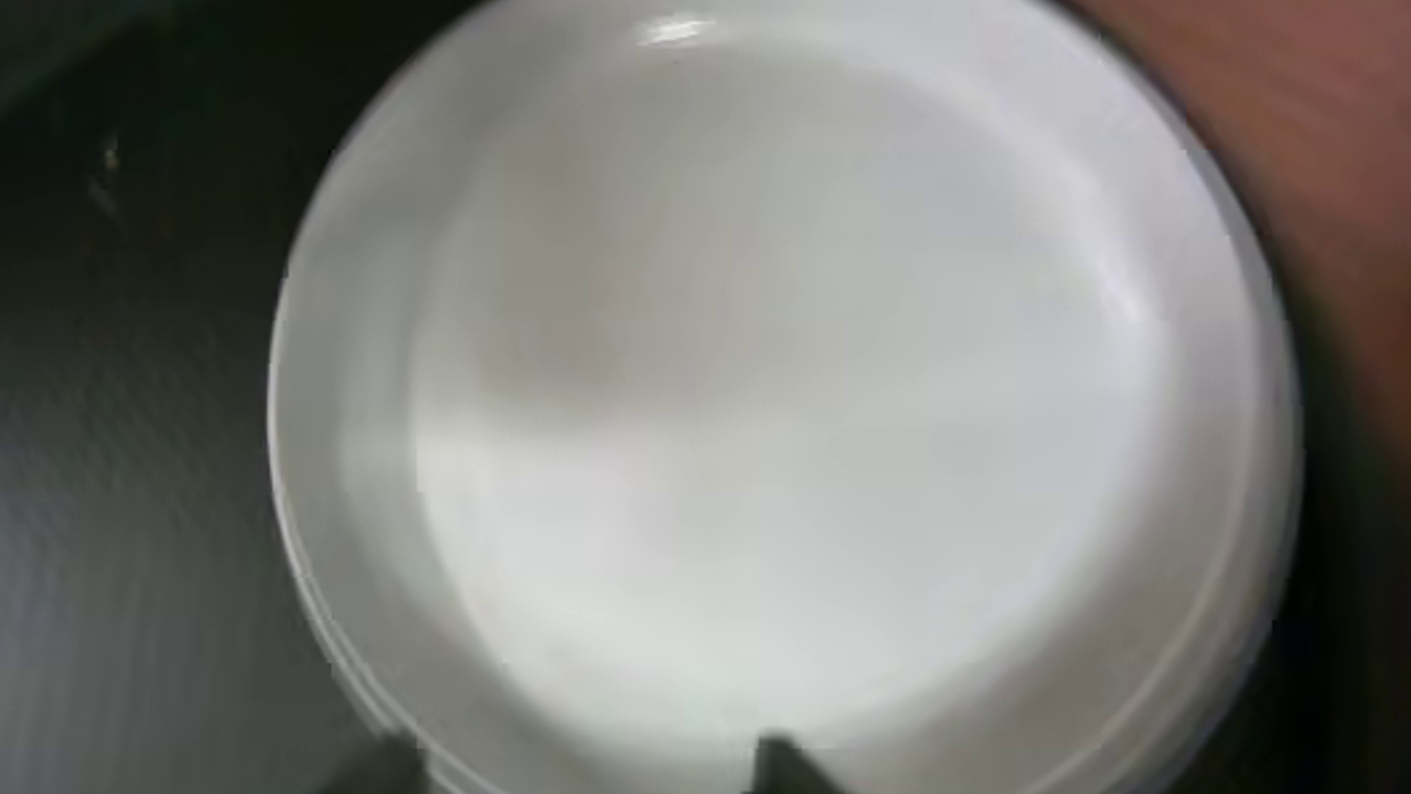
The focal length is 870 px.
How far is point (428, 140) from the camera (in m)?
0.181
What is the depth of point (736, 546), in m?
0.178
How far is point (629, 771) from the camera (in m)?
0.168
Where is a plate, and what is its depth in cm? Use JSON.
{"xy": [805, 405], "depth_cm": 18.0}
